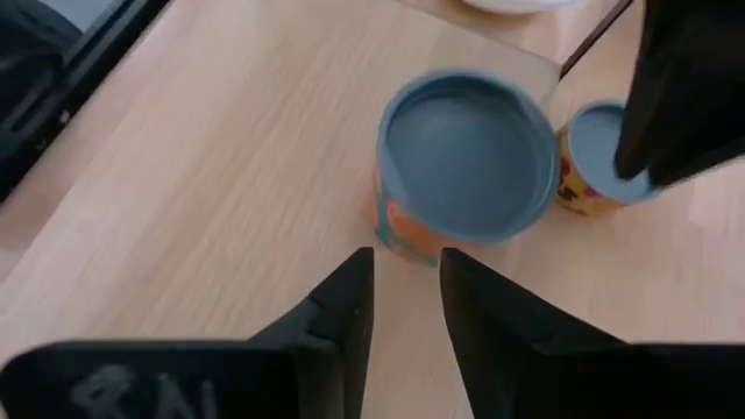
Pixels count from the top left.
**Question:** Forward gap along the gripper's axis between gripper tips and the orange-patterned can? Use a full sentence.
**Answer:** Counting only the direction the gripper points, the orange-patterned can is ahead of the jaw tips by 1.3 inches.

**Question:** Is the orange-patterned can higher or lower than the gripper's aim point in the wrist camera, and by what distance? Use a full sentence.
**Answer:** From the hand camera's perspective, the orange-patterned can is offset from the gripper centerline by 0.9 inches up.

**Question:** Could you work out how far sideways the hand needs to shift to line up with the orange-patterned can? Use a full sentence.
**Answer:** The sideways correction needed to align the end effector with the orange-patterned can is 0.9 inches to the right.

